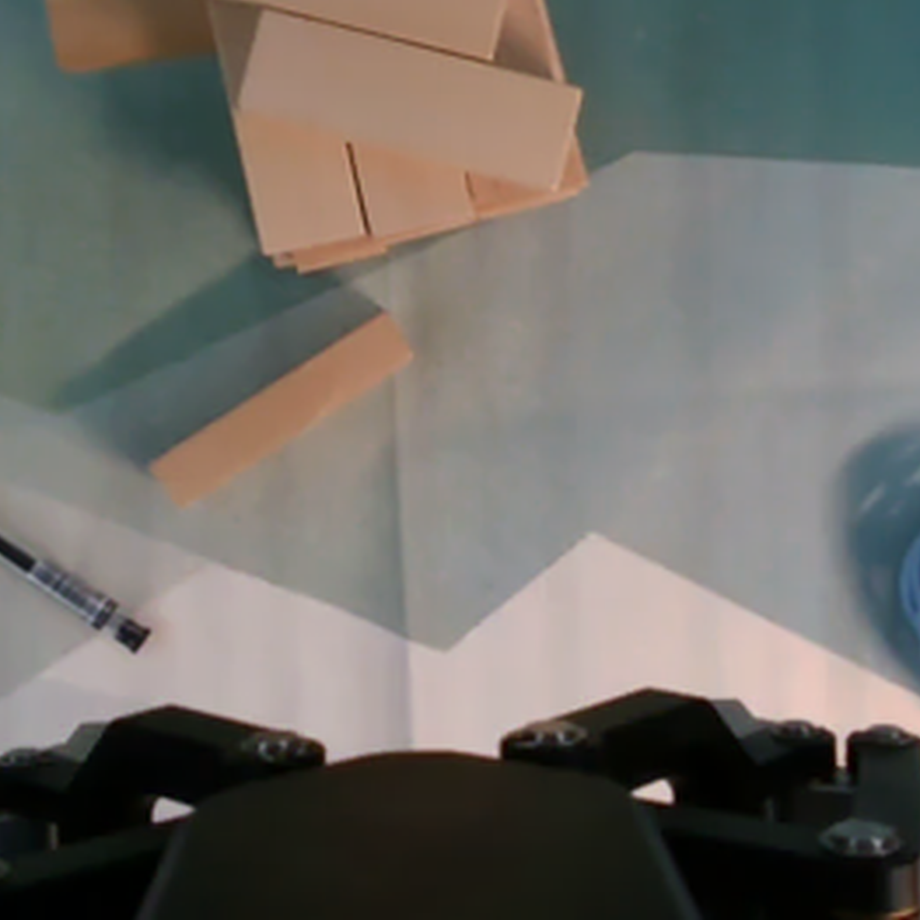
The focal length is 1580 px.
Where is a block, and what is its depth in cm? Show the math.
Pixel: (365, 358)
Endpoints: (165, 488), (400, 335)
Span in pixels = √((400 − 165)² + (488 − 335)²) = 280 px
Actual span ≈ 7.5 cm
Depth = focal length × actual span ÷ span in pixels = 1580 × 7.5 ÷ 280 = 42.3 cm
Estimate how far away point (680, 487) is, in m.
0.448
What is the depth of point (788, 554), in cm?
44.8
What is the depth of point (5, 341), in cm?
44.4
